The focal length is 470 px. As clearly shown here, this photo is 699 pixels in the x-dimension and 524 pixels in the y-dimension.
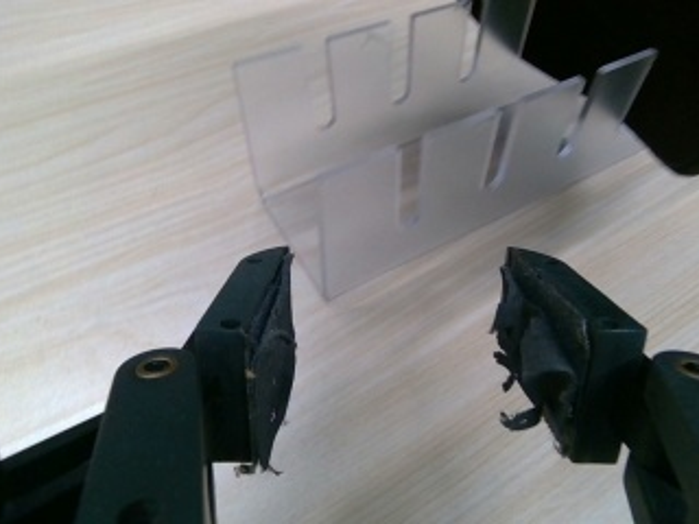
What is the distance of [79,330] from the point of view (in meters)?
0.183

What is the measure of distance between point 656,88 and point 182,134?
0.728 ft

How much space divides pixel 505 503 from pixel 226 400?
113mm

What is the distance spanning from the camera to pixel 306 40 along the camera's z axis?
0.314 m

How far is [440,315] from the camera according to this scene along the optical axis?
189mm

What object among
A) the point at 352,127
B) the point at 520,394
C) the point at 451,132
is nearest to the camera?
the point at 451,132

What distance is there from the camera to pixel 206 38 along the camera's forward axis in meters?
0.314

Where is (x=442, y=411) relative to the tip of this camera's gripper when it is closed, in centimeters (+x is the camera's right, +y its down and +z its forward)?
(2.0, 4.6, 5.3)

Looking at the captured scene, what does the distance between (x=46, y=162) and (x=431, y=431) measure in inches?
8.86

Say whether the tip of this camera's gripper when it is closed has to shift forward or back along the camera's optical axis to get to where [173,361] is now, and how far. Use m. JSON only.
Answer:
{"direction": "back", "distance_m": 0.041}

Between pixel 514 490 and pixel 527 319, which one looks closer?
pixel 527 319

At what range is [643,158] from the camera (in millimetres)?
246

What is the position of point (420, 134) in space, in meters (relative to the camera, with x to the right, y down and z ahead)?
(0.036, -0.065, 0.241)

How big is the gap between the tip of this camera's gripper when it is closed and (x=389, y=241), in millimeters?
68

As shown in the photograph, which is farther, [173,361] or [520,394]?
[520,394]

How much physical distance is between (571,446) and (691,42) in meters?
0.159

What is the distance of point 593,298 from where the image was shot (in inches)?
3.23

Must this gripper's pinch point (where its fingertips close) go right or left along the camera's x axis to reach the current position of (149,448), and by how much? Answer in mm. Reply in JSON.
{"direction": "left", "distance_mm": 36}

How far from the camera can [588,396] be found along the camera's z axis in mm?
76

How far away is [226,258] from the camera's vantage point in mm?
205

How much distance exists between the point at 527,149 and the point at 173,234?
0.154 m

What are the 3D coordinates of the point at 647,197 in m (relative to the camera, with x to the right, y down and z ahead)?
(0.148, -0.032, 0.231)

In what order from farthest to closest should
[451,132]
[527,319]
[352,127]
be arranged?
[352,127] → [451,132] → [527,319]

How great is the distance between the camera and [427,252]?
0.203m

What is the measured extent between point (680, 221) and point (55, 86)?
1.138 feet

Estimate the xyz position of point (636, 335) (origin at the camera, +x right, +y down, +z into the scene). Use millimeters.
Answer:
(44, 11, 72)

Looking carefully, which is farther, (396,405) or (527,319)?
(396,405)
